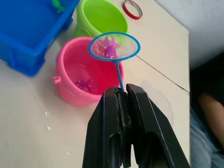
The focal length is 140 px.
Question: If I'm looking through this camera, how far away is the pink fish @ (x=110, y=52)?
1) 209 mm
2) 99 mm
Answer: 1)

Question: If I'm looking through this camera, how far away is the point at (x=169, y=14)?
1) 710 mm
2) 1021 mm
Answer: 1)

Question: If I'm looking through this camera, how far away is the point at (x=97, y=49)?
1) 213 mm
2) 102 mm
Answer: 1)

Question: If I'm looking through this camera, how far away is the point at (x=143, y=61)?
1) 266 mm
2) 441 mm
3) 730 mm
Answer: 2)

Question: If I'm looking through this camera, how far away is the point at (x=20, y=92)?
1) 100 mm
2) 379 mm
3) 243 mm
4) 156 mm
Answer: 3)

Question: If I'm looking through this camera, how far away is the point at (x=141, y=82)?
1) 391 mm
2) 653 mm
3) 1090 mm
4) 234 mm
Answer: 1)

